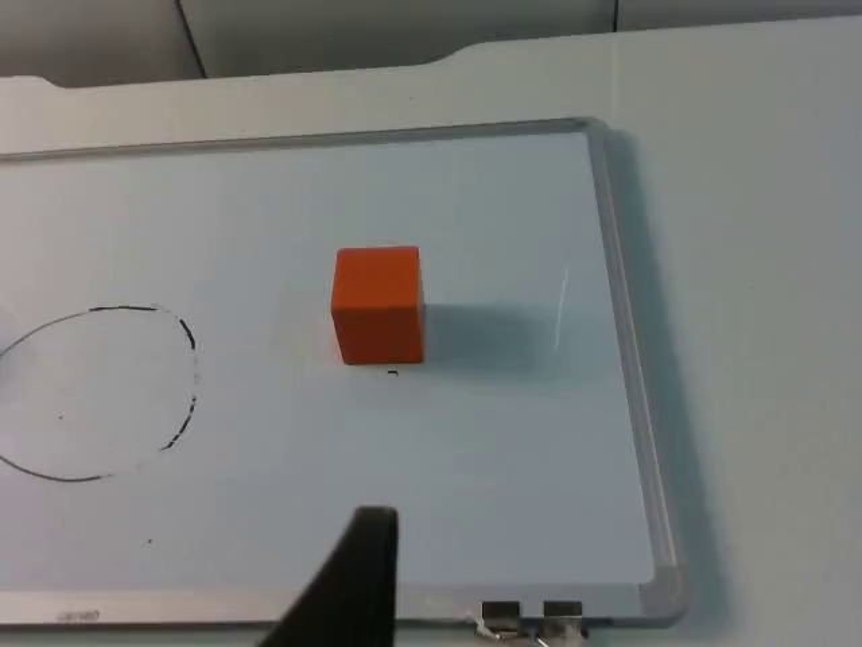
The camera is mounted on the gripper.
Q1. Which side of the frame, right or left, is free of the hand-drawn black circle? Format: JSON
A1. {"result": "right"}

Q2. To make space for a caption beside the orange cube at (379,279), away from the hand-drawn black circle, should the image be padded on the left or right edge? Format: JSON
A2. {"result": "right"}

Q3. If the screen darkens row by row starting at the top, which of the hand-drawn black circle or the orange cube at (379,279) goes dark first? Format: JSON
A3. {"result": "the orange cube"}

